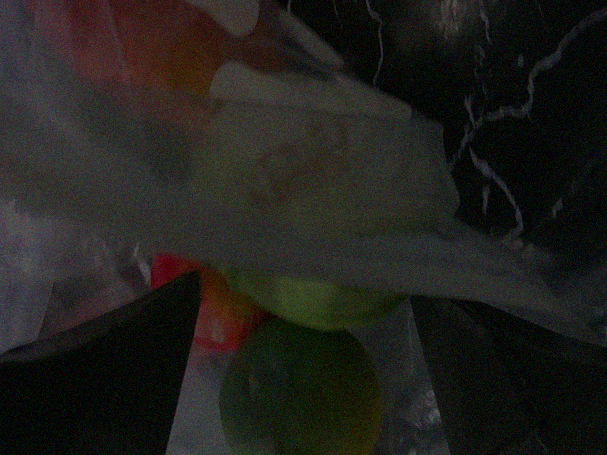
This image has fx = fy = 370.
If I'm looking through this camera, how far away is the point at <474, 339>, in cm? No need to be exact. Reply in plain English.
The point at <474, 339> lies at roughly 9 centimetres from the camera.
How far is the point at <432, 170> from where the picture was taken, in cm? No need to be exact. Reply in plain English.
The point at <432, 170> is at a depth of 15 centimetres.
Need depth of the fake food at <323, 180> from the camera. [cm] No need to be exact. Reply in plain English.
The picture puts the fake food at <323, 180> at a depth of 14 centimetres.
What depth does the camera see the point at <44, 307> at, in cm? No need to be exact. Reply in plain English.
From the viewpoint of this photo, the point at <44, 307> is 36 centimetres away.
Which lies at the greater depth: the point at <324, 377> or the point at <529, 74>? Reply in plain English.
Depth comparison of the point at <324, 377> and the point at <529, 74>: the farther is the point at <324, 377>.
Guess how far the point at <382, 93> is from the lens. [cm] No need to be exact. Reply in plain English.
The distance from the camera to the point at <382, 93> comes out to 16 centimetres.
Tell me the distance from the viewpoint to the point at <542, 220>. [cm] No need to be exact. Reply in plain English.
The range from the camera to the point at <542, 220> is 14 centimetres.
